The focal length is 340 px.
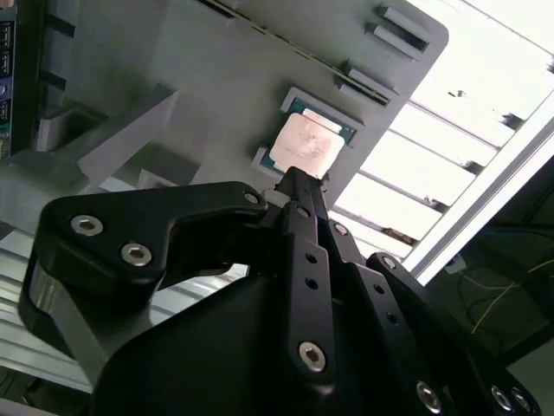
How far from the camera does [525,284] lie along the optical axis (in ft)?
4.21

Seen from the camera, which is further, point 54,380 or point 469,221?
point 54,380

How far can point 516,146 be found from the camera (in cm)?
24.8

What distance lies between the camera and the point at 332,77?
0.746ft

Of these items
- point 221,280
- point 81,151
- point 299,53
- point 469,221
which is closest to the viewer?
point 81,151

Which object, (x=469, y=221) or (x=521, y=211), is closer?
(x=469, y=221)

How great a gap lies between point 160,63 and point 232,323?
0.21 m

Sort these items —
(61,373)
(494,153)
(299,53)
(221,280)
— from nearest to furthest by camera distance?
(299,53)
(494,153)
(221,280)
(61,373)

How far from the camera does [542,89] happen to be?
0.23 metres

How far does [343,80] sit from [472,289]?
1451 millimetres

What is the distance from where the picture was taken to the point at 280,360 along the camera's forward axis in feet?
0.20

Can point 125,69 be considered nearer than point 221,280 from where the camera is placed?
Yes

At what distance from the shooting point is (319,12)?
0.685 ft

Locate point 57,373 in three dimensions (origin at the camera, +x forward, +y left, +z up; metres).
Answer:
(0.449, 0.289, -0.222)

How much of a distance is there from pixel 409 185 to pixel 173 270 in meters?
0.22

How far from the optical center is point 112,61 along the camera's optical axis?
23.3 cm

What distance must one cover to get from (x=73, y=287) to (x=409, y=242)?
0.28 m

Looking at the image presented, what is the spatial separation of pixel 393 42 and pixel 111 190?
0.25 meters

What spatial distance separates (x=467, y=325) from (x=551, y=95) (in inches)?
60.87

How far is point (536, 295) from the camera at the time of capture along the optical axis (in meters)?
1.25

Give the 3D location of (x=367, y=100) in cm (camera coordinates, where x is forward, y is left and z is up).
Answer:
(21.1, -5.7, 6.5)

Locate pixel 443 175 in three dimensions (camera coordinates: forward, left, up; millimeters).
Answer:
(265, -131, 24)

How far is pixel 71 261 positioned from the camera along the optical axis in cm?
6.6
